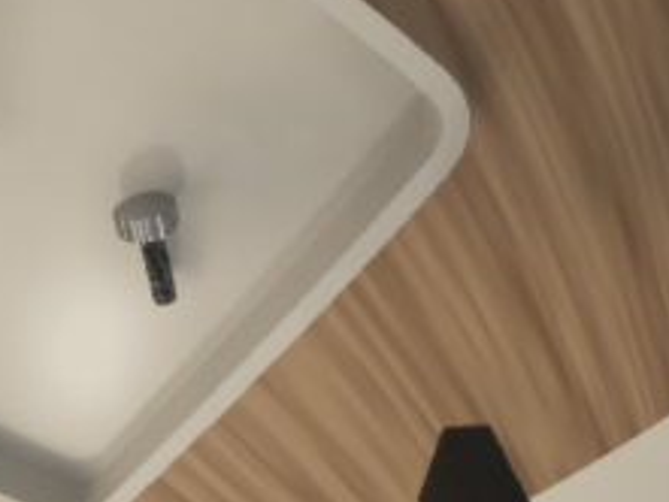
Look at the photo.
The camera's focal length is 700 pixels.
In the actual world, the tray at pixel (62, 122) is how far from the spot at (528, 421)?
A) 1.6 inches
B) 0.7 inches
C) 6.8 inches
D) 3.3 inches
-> C
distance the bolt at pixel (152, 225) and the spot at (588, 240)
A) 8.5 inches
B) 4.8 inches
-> B
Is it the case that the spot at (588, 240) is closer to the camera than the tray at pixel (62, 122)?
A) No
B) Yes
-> A
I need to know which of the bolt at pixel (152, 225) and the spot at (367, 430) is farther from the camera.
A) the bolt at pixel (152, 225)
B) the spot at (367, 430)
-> B
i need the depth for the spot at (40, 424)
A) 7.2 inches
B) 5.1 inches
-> A
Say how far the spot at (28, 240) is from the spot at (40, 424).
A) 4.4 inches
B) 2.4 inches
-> B
